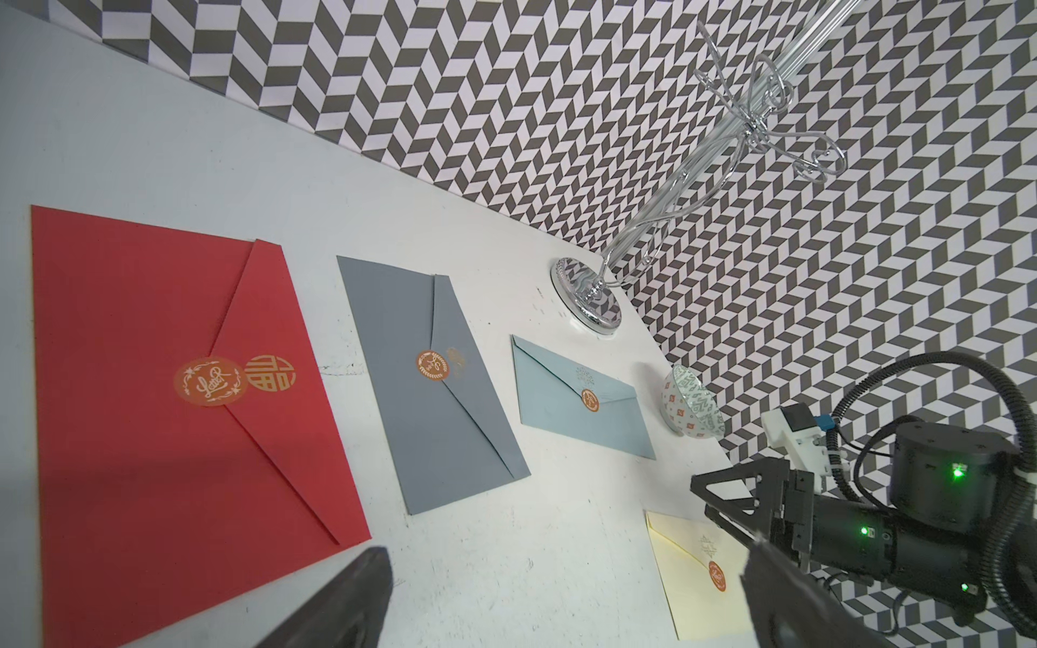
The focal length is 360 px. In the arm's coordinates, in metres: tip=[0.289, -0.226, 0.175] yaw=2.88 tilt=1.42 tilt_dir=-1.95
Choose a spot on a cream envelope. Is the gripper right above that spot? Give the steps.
Cream envelope: pixel (689, 584)
Where the gripper would land: below the picture
Gap right in the picture ≈ 0.316 m
Gap up in the picture ≈ 0.117 m
Picture right, in the arm's axes = (cos(yaw), sin(yaw)) = (cos(2.88), sin(2.88)) = (-0.966, 0.259)
Picture up, in the arm's axes = (-sin(yaw), cos(yaw)) = (-0.259, -0.966)
Move = gap right * picture right + gap up * picture up = 0.316 * (-0.966, 0.259) + 0.117 * (-0.259, -0.966) = (-0.336, -0.031) m
Target = tip + move = (0.289, -0.226) + (-0.336, -0.031) = (-0.047, -0.257) m
Distance to move = sqrt((-0.336)^2 + (-0.031)^2) = 0.337 m
Lined up (within 0.02 m)? 0.337 >= 0.02, so no
